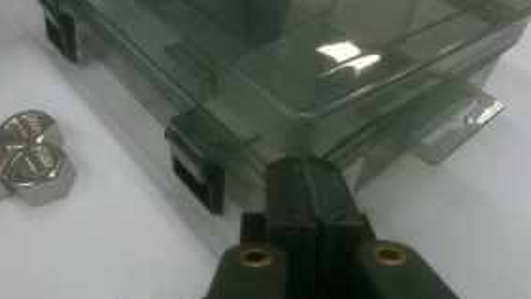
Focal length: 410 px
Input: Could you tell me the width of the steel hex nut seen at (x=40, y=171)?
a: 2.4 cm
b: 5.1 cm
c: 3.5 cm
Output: a
